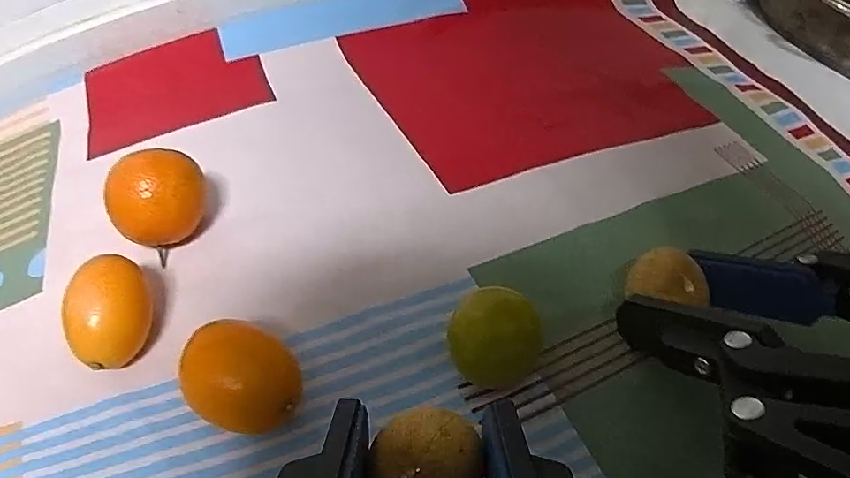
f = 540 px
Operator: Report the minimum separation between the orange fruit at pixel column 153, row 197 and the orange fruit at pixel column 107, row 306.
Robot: ~2.3 centimetres.
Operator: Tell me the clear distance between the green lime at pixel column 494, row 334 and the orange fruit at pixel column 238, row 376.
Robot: ~4.1 centimetres.
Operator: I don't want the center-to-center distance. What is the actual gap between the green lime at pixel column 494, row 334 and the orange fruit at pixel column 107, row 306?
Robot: ~9.2 centimetres.
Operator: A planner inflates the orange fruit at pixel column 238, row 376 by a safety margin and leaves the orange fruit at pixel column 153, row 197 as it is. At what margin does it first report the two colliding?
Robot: ~5.8 centimetres.
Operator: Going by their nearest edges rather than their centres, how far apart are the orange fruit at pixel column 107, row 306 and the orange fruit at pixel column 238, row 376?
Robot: ~2.6 centimetres.
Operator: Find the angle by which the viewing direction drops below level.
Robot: ~46°.
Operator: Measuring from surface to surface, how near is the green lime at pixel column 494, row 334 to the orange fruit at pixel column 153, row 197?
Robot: ~9.9 centimetres.
